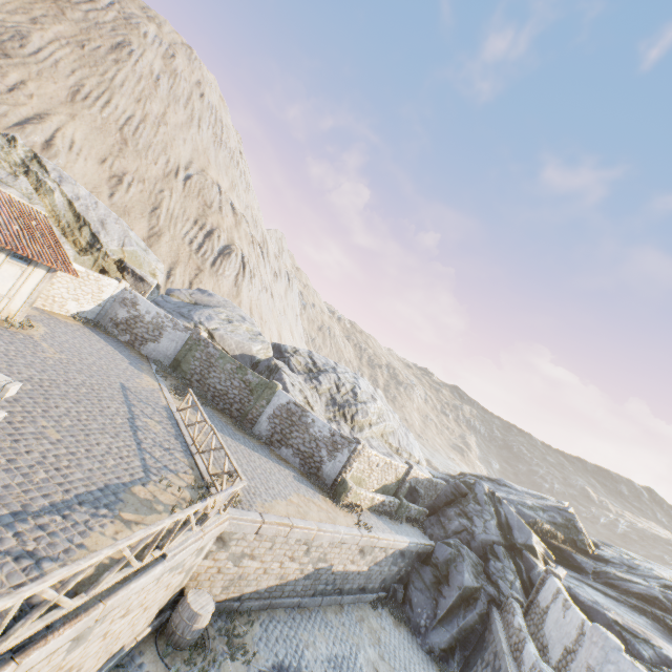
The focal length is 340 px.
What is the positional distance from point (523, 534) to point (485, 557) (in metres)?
3.11

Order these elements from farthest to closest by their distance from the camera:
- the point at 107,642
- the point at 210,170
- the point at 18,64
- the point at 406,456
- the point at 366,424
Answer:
the point at 210,170 > the point at 18,64 > the point at 406,456 > the point at 366,424 > the point at 107,642

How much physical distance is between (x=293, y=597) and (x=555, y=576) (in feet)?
41.9

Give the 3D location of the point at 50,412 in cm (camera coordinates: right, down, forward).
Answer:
(-862, 230, 1016)

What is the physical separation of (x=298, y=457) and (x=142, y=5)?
9413cm

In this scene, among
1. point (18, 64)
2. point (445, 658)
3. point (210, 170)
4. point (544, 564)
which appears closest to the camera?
point (445, 658)

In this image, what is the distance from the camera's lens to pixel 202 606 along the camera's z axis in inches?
387

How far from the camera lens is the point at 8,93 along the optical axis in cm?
3512

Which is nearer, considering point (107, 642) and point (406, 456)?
point (107, 642)

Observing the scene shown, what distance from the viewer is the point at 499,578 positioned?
18.1 meters

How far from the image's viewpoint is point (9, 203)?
46.2 feet

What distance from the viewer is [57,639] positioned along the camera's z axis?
16.8 ft

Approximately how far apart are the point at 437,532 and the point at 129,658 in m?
17.7

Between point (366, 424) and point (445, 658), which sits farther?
point (366, 424)

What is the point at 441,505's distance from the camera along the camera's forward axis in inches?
936

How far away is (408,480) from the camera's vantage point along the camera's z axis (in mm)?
22406

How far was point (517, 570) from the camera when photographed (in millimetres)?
18969

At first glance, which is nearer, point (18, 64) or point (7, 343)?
point (7, 343)

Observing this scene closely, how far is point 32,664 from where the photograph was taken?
485 cm

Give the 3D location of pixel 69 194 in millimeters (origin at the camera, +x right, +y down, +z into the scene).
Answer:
(-17515, -9293, 22109)

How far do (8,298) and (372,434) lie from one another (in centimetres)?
2310

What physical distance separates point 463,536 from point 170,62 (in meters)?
86.1

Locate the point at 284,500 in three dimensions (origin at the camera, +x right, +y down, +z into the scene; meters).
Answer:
(-2.17, 6.86, 14.03)
